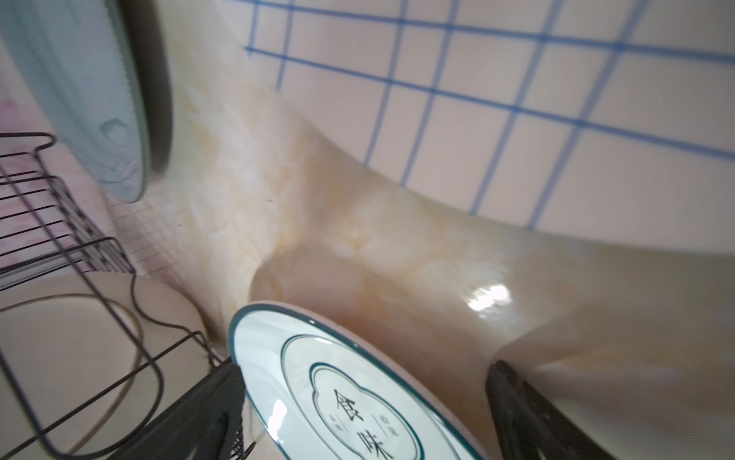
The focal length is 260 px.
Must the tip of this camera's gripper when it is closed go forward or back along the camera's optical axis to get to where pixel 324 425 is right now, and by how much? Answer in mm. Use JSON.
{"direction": "forward", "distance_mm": 63}

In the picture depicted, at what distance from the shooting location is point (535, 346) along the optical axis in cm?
7.8

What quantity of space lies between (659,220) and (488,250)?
0.03m

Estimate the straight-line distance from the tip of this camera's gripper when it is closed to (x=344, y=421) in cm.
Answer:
6.9

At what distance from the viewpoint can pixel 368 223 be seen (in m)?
0.10

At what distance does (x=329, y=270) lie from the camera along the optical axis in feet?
0.39

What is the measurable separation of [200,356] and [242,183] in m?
0.18

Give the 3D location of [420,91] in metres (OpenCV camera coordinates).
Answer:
(0.013, -0.031, 0.062)

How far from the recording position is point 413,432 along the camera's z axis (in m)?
0.10

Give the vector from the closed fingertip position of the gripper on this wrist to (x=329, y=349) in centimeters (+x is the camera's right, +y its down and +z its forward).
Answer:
(-1.4, -0.3, 1.6)

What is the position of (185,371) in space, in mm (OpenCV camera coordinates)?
(-149, 108, 212)

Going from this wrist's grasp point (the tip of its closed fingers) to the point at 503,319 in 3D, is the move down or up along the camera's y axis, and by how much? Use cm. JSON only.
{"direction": "up", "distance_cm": 2.5}

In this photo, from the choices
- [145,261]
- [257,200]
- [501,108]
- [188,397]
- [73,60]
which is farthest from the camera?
[145,261]

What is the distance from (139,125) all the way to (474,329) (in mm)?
190

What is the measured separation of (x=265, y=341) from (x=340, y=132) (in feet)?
0.38

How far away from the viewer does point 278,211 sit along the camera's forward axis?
12.2cm

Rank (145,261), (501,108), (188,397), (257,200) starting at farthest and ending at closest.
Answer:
(145,261) > (257,200) > (188,397) > (501,108)

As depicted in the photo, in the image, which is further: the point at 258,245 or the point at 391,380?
the point at 258,245

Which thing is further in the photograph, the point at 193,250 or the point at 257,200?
the point at 193,250

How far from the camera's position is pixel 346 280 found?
0.379 ft

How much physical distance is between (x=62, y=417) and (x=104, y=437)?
0.03 meters

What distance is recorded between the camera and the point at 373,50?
0.06m

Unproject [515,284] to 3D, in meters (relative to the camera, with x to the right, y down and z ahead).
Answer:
(0.043, 0.014, 0.074)

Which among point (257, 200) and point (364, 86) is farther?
point (257, 200)

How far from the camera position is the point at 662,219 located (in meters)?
0.05

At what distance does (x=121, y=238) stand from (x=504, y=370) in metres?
0.42

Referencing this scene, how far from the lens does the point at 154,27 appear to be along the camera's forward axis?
0.381 feet
